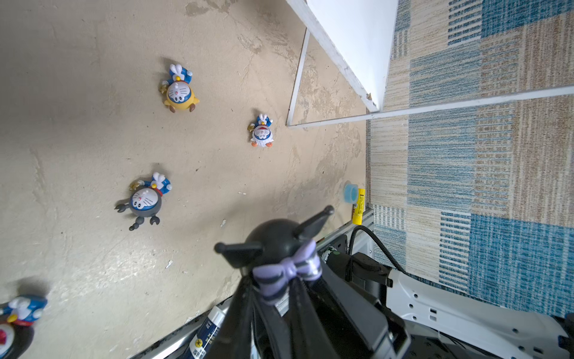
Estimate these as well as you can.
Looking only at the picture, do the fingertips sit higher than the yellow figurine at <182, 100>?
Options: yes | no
no
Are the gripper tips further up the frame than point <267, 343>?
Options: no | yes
yes
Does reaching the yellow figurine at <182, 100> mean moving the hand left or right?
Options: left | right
left
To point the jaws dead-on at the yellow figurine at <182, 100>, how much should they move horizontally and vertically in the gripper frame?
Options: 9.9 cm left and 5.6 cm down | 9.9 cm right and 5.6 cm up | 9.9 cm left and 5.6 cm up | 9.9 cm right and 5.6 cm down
9.9 cm left and 5.6 cm up
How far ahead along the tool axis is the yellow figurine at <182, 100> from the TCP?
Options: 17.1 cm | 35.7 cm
17.1 cm
